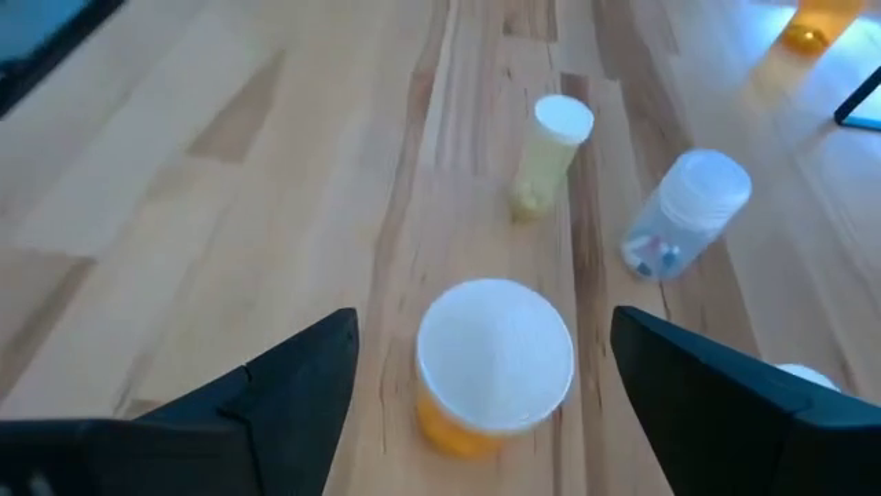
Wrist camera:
Operator: A guess about which side of the wide white cap at x=705, y=190 the yellowish bottle at x=560, y=128 is on turned out correct. Which side was guessed, right or left?
Robot: left
Operator: If the arm swaps the places of the yellowish bottle at x=560, y=128 and the wide white cap at x=705, y=190, which way does the wide white cap at x=705, y=190 travel in the image, left or right?
Robot: left
